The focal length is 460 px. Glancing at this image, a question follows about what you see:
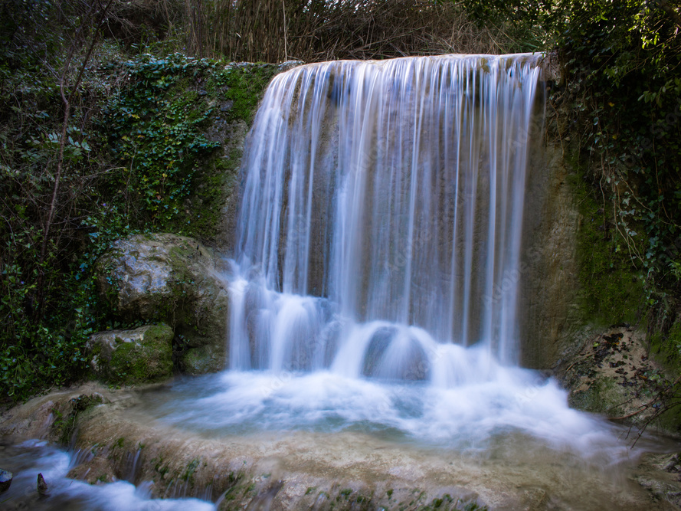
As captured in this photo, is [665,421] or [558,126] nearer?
[665,421]

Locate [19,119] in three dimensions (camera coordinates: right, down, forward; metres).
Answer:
(-4.07, -1.73, 5.83)

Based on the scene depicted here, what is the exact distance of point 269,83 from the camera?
6.99m

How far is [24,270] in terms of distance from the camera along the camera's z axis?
5.57 meters

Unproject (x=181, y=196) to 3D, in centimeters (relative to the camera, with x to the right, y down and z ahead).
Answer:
(-237, -88, 685)

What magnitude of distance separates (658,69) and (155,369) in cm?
599

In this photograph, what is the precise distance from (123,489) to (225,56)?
752cm

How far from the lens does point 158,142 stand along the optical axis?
22.6 feet

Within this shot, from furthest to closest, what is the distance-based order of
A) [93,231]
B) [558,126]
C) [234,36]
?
[234,36]
[93,231]
[558,126]

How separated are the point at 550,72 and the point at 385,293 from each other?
327 cm

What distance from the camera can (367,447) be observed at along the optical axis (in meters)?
3.62

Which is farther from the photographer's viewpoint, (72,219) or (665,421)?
(72,219)

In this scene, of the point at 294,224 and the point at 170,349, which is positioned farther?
the point at 294,224

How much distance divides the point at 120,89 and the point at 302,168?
3.32m

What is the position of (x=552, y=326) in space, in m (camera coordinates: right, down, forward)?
(2.45, 0.82, 5.30)

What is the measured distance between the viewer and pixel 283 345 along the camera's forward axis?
19.0ft

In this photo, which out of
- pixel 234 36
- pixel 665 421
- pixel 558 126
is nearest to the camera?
pixel 665 421

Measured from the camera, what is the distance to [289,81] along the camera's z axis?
264 inches

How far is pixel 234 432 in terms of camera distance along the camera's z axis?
13.0ft

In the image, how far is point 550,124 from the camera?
5.37m

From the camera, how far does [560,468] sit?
3371 mm

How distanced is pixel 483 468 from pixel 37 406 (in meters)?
4.35

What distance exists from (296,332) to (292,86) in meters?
3.51
